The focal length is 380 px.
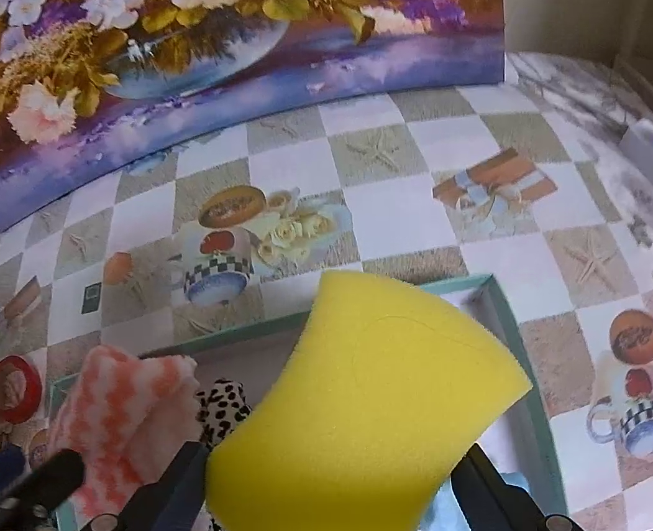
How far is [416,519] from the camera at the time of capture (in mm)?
84

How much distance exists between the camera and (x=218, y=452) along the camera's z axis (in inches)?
4.06

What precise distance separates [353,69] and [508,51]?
0.216 m

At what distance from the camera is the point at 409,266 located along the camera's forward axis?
0.244 m

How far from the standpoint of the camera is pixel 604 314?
0.689 feet

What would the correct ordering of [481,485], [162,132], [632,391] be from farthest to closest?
[162,132]
[632,391]
[481,485]

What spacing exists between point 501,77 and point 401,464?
377 mm

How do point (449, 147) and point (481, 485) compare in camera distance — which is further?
point (449, 147)

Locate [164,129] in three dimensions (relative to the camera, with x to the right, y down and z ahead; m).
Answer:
(-0.152, -0.137, 0.329)

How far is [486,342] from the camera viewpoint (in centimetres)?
10.5

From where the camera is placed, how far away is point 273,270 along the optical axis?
0.839 ft

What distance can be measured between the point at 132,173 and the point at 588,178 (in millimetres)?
413

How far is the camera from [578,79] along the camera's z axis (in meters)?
0.341

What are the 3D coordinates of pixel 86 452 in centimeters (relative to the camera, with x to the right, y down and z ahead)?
(-11.6, 8.2, 13.9)

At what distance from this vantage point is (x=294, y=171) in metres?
0.297

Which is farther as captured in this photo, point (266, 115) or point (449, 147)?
point (266, 115)

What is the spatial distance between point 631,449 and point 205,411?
257mm
